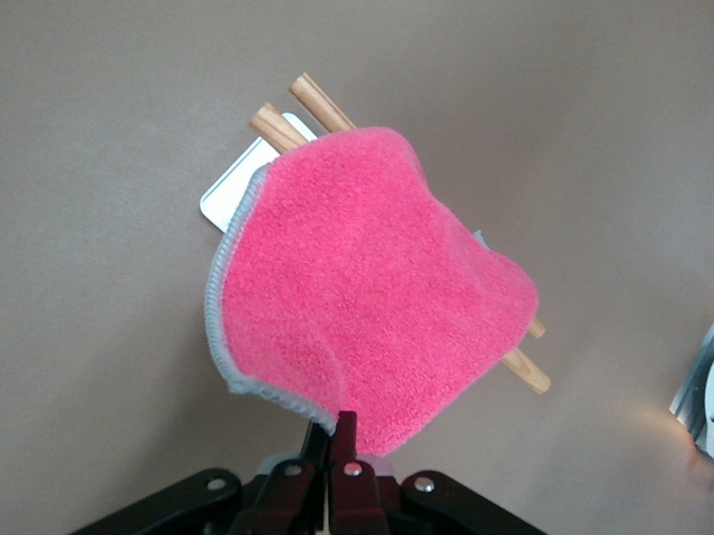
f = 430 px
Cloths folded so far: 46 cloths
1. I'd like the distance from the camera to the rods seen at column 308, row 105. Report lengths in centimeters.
24.4
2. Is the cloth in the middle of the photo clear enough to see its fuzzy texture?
Yes, the cloth is clear enough that its fuzzy texture shows.
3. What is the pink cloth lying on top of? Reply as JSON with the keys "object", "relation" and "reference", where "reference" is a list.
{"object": "pink cloth", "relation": "on top of", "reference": ["wooden sticks", "white flat object"]}
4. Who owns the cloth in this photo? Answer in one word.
Unknown
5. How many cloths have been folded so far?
So far, 46 cloths have been folded.
